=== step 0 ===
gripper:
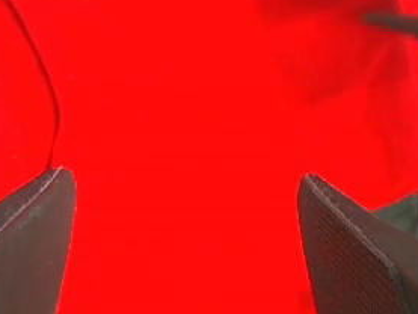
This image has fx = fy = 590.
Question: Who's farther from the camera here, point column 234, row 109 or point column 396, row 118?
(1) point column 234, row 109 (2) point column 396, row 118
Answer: (2) point column 396, row 118

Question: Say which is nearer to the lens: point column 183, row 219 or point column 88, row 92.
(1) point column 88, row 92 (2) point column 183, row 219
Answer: (1) point column 88, row 92

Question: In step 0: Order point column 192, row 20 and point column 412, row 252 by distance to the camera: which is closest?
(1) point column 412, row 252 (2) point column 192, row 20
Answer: (1) point column 412, row 252

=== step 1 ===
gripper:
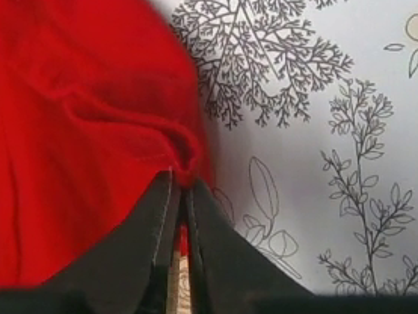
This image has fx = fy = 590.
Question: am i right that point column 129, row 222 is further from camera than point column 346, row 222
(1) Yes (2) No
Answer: (2) No

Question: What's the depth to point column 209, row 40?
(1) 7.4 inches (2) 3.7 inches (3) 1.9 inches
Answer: (1) 7.4 inches

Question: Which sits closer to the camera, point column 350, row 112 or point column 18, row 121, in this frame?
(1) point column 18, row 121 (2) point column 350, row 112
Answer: (2) point column 350, row 112

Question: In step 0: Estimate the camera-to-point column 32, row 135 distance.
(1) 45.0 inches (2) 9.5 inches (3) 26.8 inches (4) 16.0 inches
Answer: (2) 9.5 inches

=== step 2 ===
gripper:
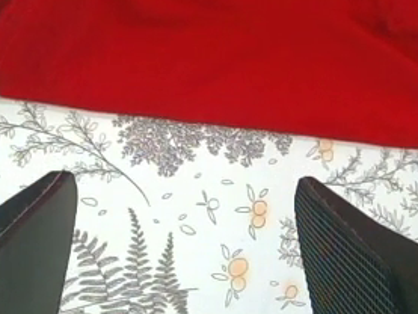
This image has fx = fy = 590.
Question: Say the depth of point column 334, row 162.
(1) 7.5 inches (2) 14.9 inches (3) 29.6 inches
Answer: (2) 14.9 inches

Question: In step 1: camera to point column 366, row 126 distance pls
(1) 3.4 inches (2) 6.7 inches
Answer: (2) 6.7 inches

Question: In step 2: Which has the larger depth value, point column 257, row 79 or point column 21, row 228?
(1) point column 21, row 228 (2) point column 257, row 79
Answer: (2) point column 257, row 79

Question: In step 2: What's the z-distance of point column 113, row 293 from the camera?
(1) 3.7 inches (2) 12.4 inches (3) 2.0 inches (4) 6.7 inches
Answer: (2) 12.4 inches

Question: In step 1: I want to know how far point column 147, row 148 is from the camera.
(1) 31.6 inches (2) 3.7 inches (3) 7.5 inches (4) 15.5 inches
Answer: (3) 7.5 inches

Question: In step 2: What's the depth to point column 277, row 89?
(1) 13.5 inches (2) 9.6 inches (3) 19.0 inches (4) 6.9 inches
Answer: (1) 13.5 inches

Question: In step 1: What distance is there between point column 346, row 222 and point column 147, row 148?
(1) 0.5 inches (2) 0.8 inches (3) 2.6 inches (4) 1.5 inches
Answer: (3) 2.6 inches

